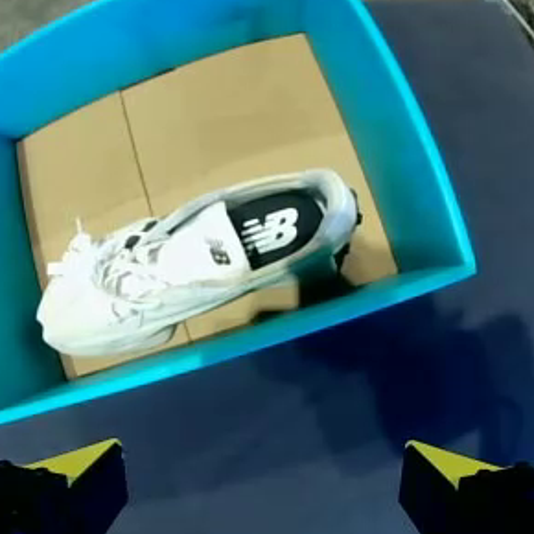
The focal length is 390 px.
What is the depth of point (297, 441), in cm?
36.7
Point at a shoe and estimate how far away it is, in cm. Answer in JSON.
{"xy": [118, 291], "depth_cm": 27.7}
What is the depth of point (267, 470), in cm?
36.9
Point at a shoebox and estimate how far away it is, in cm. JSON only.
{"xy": [115, 61], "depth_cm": 30.6}
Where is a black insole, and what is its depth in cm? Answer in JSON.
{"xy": [273, 223], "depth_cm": 31.4}
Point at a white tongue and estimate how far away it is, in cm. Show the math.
Position in the image: (205, 251)
Edges: (184, 224), (208, 280)
Apparent size = sqrt((208 - 184)**2 + (280 - 224)**2) = 61 px
Real size ~ 4.4 cm
Depth = focal length * real size / apparent size = 390 * 4.4 / 61 = 28.1 cm
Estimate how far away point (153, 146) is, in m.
0.36
